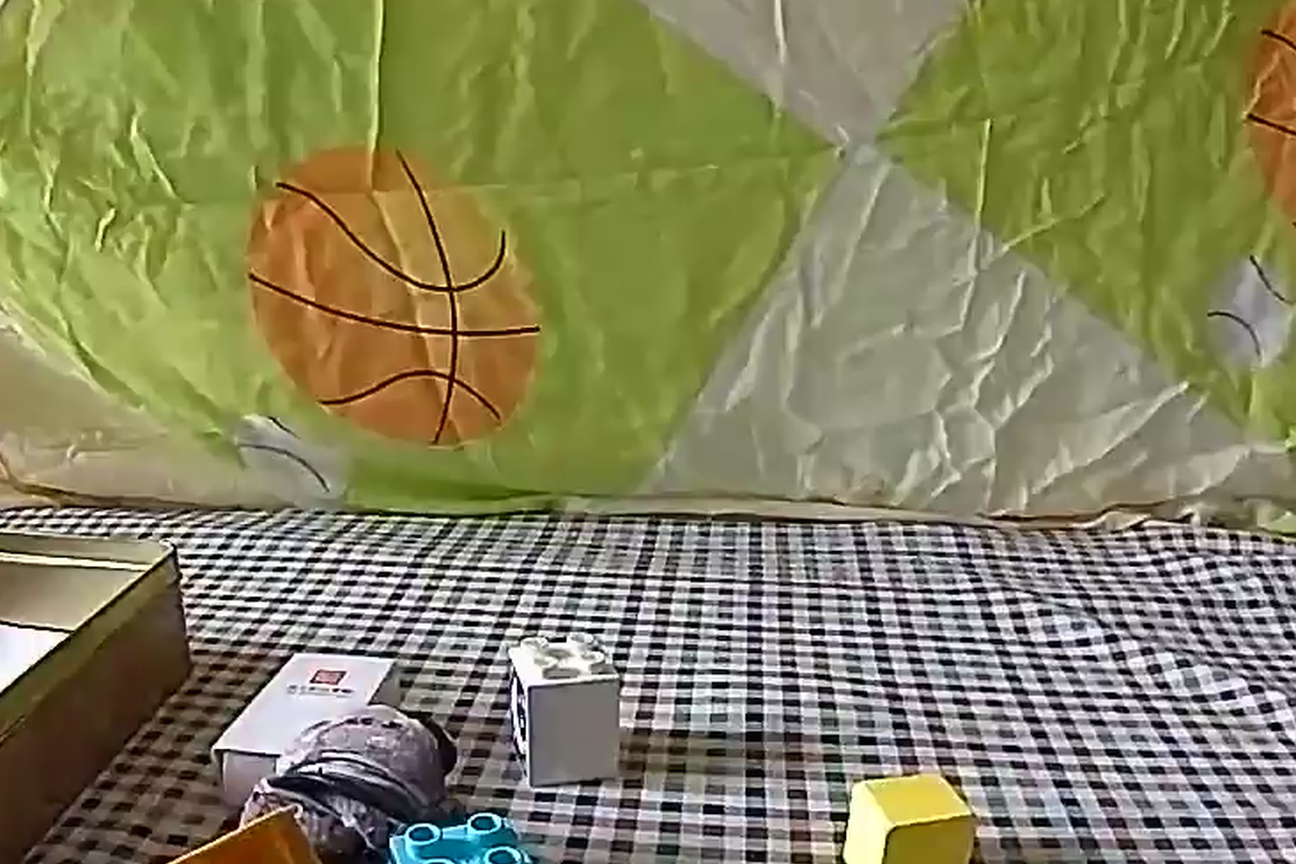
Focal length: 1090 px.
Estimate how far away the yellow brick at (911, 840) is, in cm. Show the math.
Real span: about 3.6 cm
Opposite edges: (845, 840), (971, 840)
Span in the image = 971 - 845 = 126 px
Depth = focal length * real span / span in the image = 1090 * 3.6 / 126 = 31.1 cm
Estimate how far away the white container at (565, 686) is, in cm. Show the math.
Real span: about 4.8 cm
Opposite edges: (562, 636), (568, 781)
Span in the image = sqrt((568 - 562)^2 + (781 - 636)^2) = 145 px
Depth = focal length * real span / span in the image = 1090 * 4.8 / 145 = 36.1 cm
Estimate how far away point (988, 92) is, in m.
0.51
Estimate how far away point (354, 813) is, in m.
0.28
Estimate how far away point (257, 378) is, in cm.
55.3
